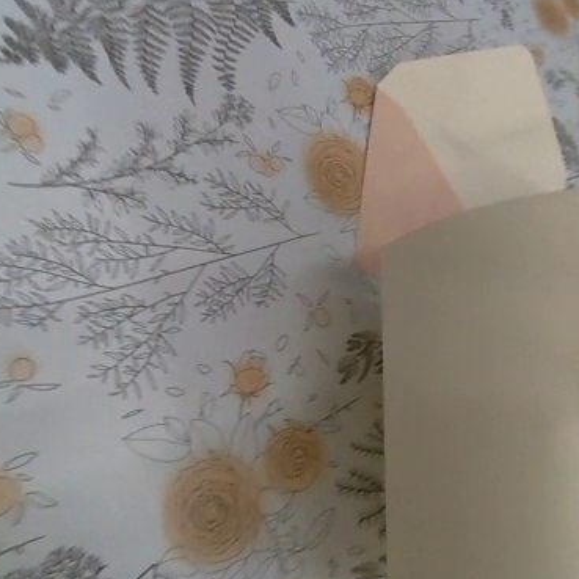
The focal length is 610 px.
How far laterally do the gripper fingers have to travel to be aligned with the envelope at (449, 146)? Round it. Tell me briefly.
Roughly 11 cm to the right for the envelope at (449, 146).
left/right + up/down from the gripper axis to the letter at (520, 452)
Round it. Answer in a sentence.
The alignment correction needed for the letter at (520, 452) in the gripper's frame is 7 cm to the right and 4 cm down.
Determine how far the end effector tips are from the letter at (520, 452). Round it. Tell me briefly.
approx 10 cm
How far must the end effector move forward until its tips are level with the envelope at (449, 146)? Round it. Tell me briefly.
Estimated 29 cm.
